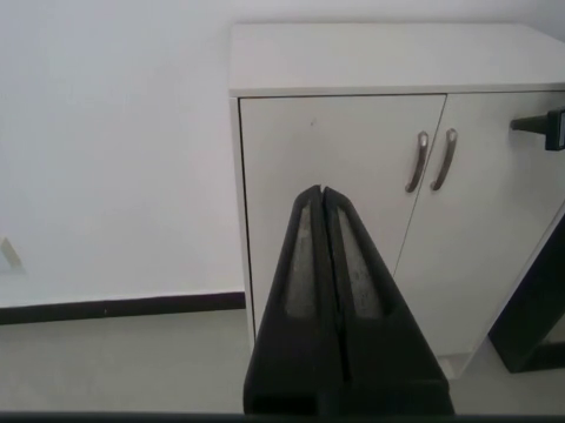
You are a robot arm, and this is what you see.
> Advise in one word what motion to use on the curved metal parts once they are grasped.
Pull
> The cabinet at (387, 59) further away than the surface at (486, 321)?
no
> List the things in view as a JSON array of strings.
["white cabinet", "two metal handles", "white wall", "dark baseboard", "grey floor", "black gripper fingers", "dark object at the right edge"]
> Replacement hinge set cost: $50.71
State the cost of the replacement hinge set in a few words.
$50.71
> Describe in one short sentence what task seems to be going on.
A gripper is facing a closed white cabinet, perhaps to open one of its doors.
